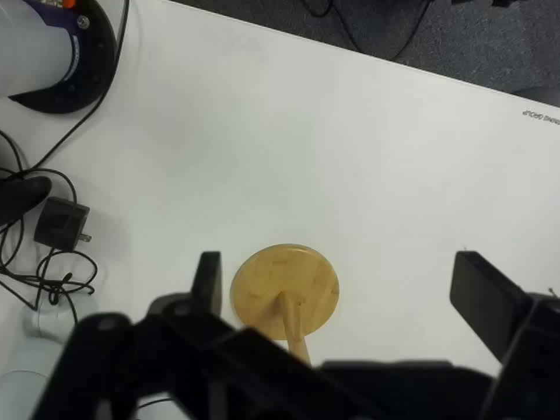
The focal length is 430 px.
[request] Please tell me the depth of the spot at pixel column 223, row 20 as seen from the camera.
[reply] 52.1 cm.
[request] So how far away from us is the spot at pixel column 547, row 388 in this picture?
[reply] 8.3 cm.
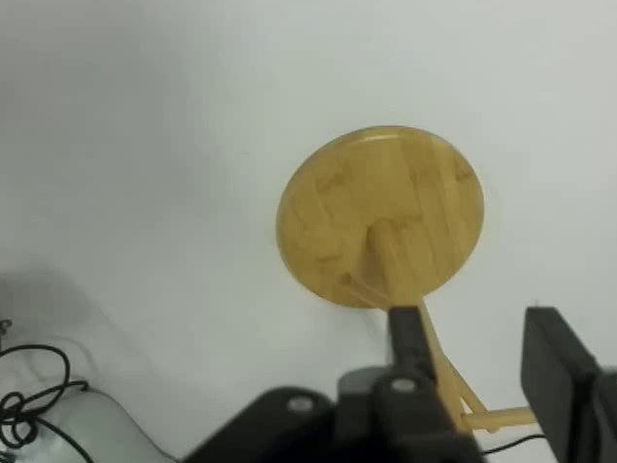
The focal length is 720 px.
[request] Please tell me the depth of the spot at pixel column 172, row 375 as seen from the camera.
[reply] 63.7 cm.
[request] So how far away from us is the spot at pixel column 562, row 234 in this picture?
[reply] 59.4 cm.
